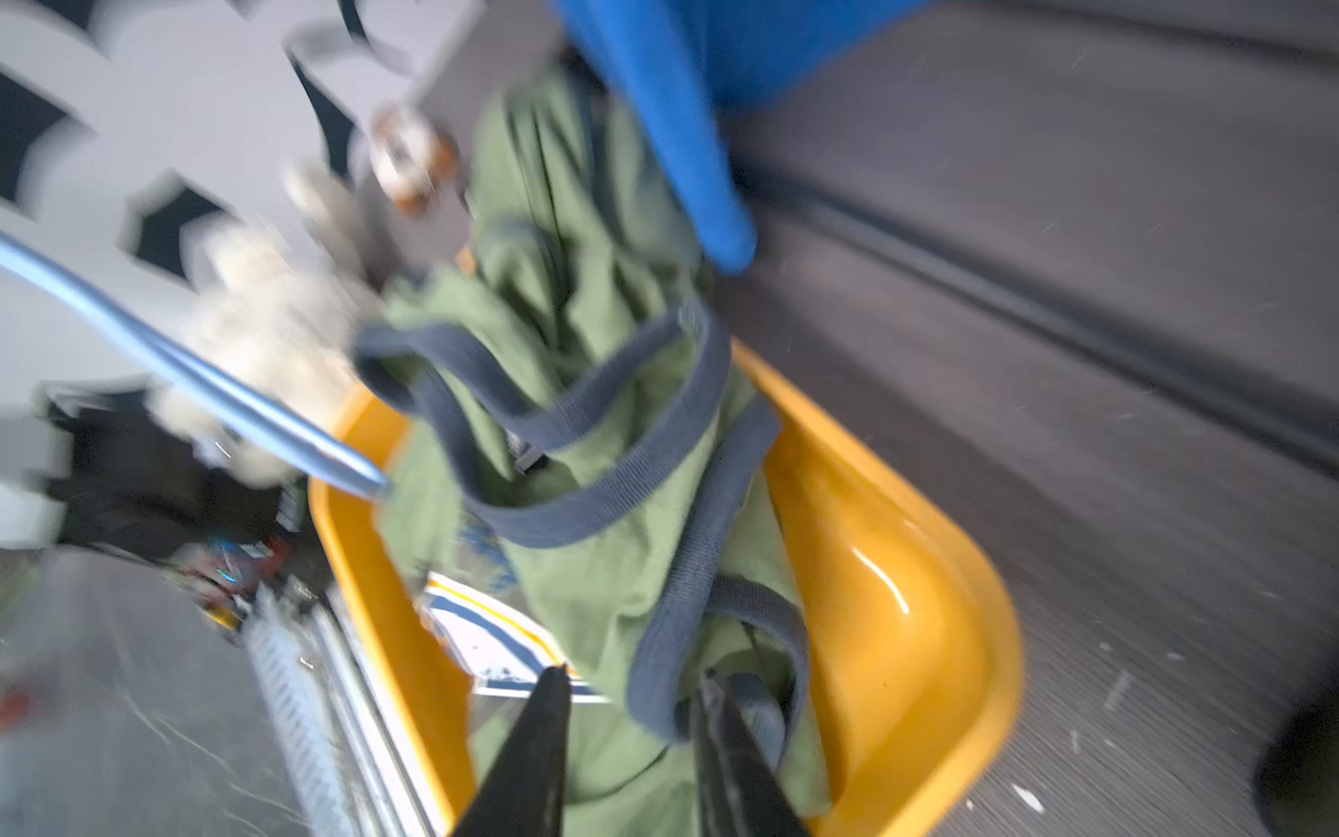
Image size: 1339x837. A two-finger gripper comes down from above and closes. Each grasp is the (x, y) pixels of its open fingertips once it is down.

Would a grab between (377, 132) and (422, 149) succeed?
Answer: No

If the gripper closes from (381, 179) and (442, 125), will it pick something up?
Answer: Yes

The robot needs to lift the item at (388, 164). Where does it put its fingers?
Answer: [[381, 193], [434, 122]]

